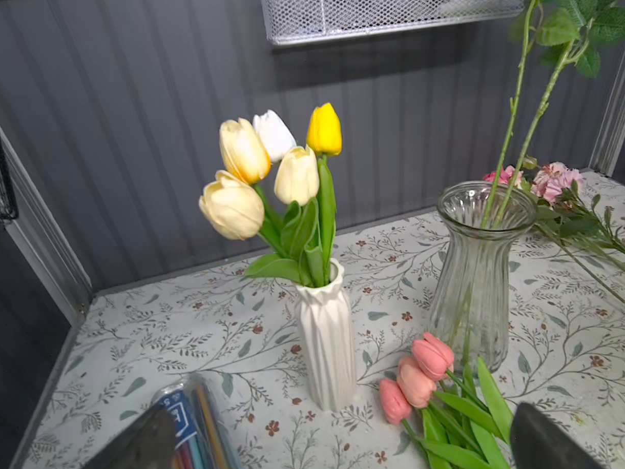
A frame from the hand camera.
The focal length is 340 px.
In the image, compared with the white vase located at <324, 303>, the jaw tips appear lower.
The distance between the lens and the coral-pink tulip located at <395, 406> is 0.384 metres.
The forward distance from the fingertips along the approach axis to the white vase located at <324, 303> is 0.206 metres.
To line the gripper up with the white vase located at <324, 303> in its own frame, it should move 0.015 metres left and 0.128 metres down.
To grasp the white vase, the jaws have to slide left.
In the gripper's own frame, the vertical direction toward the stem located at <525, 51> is up.
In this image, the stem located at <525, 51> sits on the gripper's right.
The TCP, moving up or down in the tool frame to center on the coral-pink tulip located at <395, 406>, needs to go 0.254 metres down.
